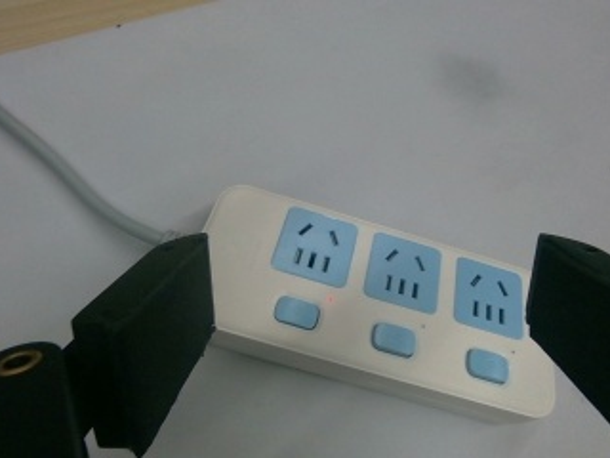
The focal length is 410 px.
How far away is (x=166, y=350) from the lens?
78mm

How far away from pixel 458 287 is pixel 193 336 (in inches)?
5.38

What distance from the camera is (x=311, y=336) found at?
16.7cm

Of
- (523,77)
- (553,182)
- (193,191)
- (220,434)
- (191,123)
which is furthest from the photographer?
(523,77)

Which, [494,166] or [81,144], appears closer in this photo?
[81,144]

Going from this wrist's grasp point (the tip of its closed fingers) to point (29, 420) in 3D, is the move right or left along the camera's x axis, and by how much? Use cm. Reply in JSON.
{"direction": "left", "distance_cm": 5.2}

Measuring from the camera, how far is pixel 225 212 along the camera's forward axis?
0.623 feet

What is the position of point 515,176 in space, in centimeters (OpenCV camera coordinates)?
(14.2, -3.5, 26.9)

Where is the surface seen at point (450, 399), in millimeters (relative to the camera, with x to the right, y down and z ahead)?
(61, 72, 169)

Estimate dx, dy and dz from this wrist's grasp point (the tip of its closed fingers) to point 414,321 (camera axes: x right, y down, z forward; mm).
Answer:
(29, 33, 64)

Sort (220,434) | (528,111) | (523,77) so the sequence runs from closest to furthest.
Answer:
(220,434) → (528,111) → (523,77)

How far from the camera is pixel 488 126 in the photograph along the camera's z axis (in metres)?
0.289

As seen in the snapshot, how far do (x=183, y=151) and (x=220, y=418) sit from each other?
14.4 centimetres

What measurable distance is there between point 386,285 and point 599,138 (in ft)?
0.806

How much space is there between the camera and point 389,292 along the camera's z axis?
0.592 ft

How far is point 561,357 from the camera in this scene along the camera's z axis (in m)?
0.086

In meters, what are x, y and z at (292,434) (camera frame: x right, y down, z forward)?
(-0.005, 0.086, 0.174)

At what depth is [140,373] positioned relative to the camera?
0.070 metres

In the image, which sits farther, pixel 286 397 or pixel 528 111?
pixel 528 111

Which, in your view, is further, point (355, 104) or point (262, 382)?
point (355, 104)

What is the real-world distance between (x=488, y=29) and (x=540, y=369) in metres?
0.306

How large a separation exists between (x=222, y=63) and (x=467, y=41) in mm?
209

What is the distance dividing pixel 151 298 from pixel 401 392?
5.39 inches

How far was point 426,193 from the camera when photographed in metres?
0.250

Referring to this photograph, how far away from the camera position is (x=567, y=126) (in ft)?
0.996

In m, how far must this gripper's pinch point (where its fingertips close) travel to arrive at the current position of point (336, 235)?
0.080

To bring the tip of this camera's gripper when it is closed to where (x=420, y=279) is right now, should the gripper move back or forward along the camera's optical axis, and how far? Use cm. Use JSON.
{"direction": "forward", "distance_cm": 7.4}
